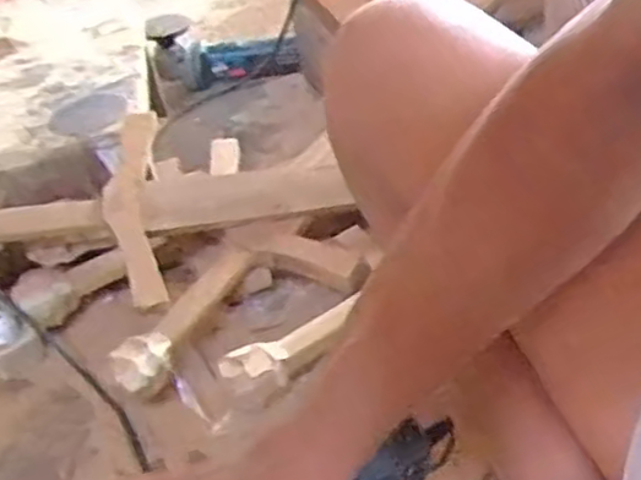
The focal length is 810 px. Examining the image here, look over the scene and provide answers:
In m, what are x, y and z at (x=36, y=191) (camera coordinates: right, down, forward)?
(-0.324, -0.055, 0.943)

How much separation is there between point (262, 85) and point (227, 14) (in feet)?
1.35

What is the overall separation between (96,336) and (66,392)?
75 mm

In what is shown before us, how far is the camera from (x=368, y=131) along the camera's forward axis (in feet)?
1.53

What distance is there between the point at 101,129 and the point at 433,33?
0.56 metres

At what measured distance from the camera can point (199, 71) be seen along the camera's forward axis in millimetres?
1377

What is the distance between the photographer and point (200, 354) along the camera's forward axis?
831 mm

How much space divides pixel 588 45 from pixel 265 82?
1.05 metres

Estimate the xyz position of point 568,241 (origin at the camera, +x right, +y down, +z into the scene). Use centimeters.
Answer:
(11.1, 0.1, 36.1)

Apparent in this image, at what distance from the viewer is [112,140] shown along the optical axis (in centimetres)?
93.1

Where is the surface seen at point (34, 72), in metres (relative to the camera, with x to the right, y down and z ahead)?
(-0.369, -0.216, 1.069)

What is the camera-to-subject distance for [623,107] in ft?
1.13

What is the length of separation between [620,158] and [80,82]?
2.662 feet

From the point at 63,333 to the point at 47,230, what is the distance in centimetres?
13.6

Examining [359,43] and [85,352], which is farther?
[85,352]

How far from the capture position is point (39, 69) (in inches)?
42.28

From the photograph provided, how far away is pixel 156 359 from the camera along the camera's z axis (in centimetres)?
75.9

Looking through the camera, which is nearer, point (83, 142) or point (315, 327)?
point (315, 327)

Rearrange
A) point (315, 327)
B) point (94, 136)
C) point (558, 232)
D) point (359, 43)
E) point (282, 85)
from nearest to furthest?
point (558, 232), point (359, 43), point (315, 327), point (94, 136), point (282, 85)

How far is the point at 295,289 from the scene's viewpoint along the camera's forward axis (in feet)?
2.95

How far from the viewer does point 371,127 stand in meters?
0.47

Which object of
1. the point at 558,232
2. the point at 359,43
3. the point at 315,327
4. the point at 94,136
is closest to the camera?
the point at 558,232

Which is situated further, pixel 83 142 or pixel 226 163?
pixel 226 163
